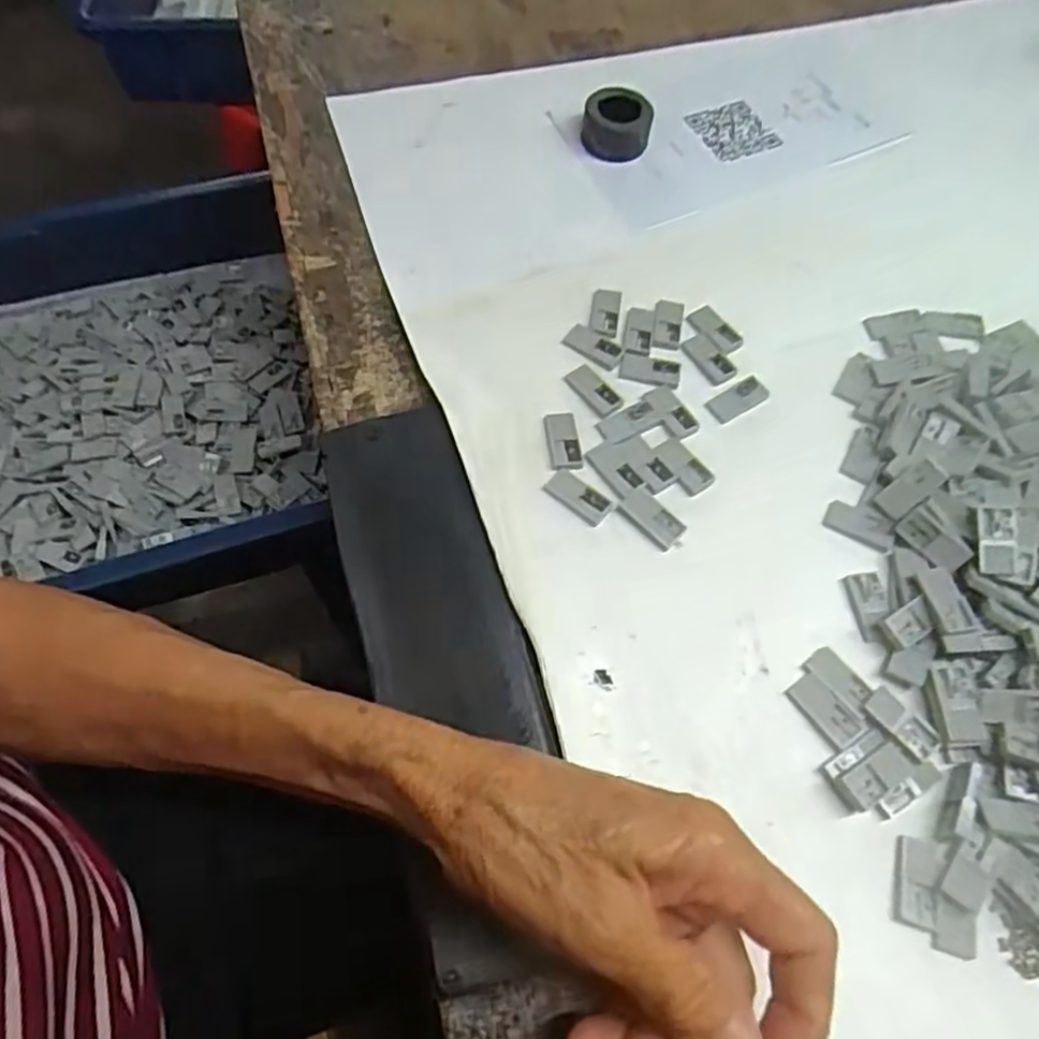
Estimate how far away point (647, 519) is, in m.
0.310
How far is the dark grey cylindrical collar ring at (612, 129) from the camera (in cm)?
41.3
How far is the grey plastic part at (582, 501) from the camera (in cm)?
31.3
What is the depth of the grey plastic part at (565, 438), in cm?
32.6
